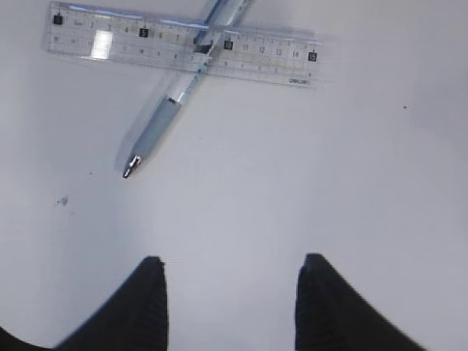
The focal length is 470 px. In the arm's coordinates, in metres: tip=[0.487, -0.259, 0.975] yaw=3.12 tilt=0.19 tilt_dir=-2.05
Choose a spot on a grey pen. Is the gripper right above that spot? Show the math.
Grey pen: at (234, 1)
Spot straight below the gripper: (200, 136)
Offset right in the image: about 0.021 m
Offset up in the image: about 0.079 m
Image right, in the arm's axes = (cos(yaw), sin(yaw)) = (cos(3.12), sin(3.12)) = (-1.000, 0.022)
Image up, in the arm's axes = (-sin(yaw), cos(yaw)) = (-0.022, -1.000)
Move = offset right * image right + offset up * image up = 0.021 * (-1.000, 0.022) + 0.079 * (-0.022, -1.000) = (-0.023, -0.079) m
Goal = tip + move = (0.487, -0.259) + (-0.023, -0.079) = (0.464, -0.338) m
Distance to move = sqrt((-0.023)^2 + (-0.079)^2) = 0.082 m
Lined up (within 0.02 m)? 0.082 >= 0.02, so no
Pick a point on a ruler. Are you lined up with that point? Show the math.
Ruler: at (83, 32)
Spot straight below the gripper: (200, 136)
Offset right in the image: about -0.066 m
Offset up in the image: about 0.062 m
Image right, in the arm's axes = (cos(yaw), sin(yaw)) = (cos(3.12), sin(3.12)) = (-1.000, 0.022)
Image up, in the arm's axes = (-sin(yaw), cos(yaw)) = (-0.022, -1.000)
Move = offset right * image right + offset up * image up = -0.066 * (-1.000, 0.022) + 0.062 * (-0.022, -1.000) = (0.065, -0.063) m
Goal = tip + move = (0.487, -0.259) + (0.065, -0.063) = (0.552, -0.322) m
Distance to move = sqrt(0.065^2 + (-0.063)^2) = 0.091 m
Lined up (within 0.02 m)? 0.091 >= 0.02, so no
